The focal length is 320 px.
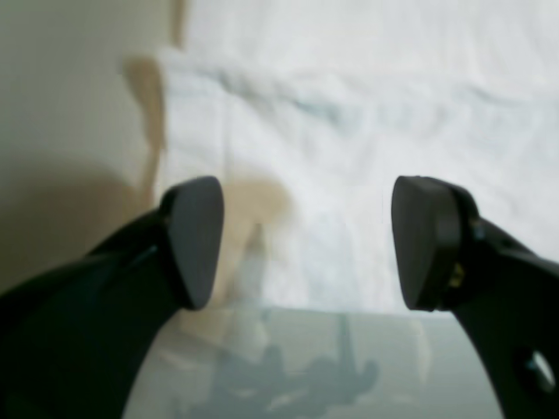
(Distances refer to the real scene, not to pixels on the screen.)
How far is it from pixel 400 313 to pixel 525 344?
0.099 metres

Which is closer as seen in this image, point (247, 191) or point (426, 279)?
point (426, 279)

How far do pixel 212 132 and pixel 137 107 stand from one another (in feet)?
0.129

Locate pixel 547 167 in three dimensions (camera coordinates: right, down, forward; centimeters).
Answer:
(14.1, -2.2, 15.2)

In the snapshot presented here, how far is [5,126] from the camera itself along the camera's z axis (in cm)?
18.0

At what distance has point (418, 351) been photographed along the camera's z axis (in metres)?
0.151

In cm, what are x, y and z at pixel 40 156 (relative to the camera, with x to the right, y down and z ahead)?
(-12.2, -2.7, 17.7)

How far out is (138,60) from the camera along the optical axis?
0.170m

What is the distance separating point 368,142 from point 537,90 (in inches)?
3.75

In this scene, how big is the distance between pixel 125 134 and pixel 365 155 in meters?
0.123

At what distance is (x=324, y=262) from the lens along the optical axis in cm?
16.0

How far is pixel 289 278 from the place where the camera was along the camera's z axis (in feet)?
0.524

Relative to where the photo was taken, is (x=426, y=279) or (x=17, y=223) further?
(x=17, y=223)

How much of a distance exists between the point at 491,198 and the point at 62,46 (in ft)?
0.780

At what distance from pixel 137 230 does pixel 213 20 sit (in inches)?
5.16

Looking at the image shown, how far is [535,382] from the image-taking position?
0.058 meters

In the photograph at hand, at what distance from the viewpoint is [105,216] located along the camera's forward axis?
0.553 feet

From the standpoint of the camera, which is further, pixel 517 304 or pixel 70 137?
pixel 70 137

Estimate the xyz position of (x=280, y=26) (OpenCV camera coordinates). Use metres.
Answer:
(0.001, -0.094, 0.164)

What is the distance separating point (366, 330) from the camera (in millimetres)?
156

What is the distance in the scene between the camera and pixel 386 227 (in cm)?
15.8
